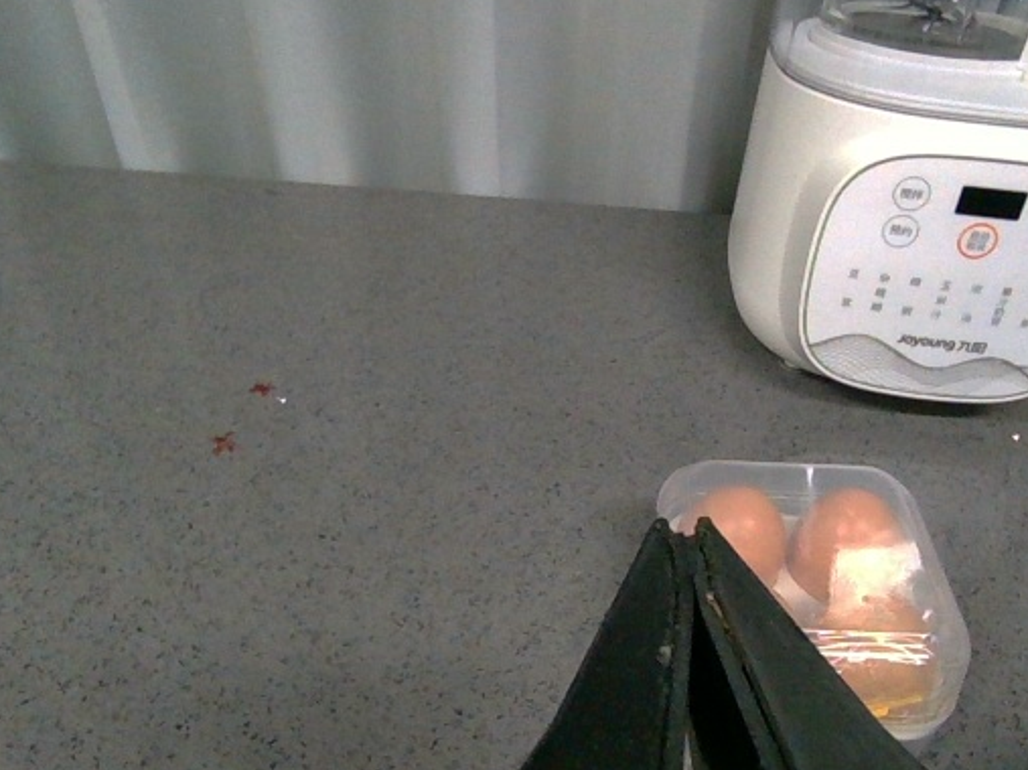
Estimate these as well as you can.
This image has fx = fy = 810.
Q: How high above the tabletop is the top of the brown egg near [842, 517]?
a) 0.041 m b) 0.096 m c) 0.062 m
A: c
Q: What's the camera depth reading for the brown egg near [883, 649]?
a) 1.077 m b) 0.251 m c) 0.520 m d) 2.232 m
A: b
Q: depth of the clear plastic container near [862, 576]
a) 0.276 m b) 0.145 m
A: a
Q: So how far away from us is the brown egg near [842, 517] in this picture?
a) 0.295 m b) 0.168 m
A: a
